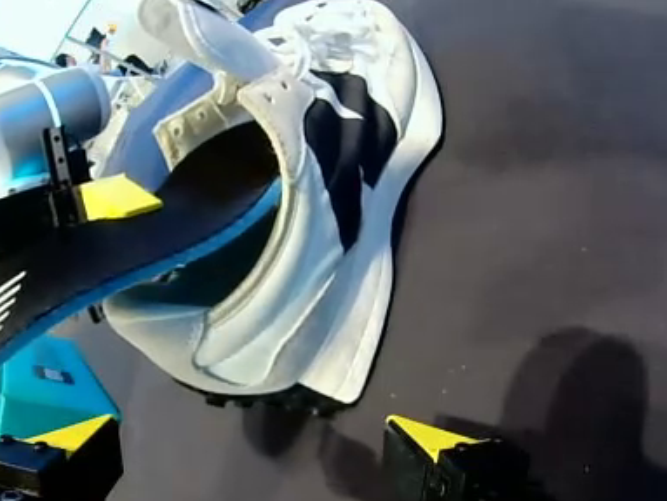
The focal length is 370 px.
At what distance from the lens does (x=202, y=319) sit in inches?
5.01

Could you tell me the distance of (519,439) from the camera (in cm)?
12.6

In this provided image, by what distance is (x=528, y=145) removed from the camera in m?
0.172

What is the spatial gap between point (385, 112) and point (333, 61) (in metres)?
0.042

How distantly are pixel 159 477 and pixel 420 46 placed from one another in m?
0.416

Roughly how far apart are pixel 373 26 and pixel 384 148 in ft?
0.285

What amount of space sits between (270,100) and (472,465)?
0.137 metres

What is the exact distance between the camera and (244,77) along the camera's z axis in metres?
0.140

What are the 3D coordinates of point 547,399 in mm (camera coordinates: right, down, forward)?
(93, 57, 126)

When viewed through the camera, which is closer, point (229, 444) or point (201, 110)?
point (201, 110)

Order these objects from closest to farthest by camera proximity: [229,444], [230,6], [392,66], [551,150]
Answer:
1. [551,150]
2. [392,66]
3. [229,444]
4. [230,6]

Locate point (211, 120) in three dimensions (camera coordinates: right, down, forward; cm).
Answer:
(-6.1, -6.9, 17.7)

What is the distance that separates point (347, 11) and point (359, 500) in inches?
11.07

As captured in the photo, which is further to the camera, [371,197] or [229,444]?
[229,444]

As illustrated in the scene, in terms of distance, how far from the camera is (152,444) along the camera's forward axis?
27.4 centimetres

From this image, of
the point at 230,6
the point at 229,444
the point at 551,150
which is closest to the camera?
the point at 551,150

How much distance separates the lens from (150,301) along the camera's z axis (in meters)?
0.123

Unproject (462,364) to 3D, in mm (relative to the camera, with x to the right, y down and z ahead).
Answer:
(61, 50, 156)

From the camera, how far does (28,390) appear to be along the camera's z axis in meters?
0.266

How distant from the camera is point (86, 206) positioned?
146 mm

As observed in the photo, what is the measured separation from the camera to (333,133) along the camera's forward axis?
161 millimetres

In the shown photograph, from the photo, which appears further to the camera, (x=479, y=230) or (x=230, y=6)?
(x=230, y=6)

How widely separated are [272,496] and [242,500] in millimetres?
28
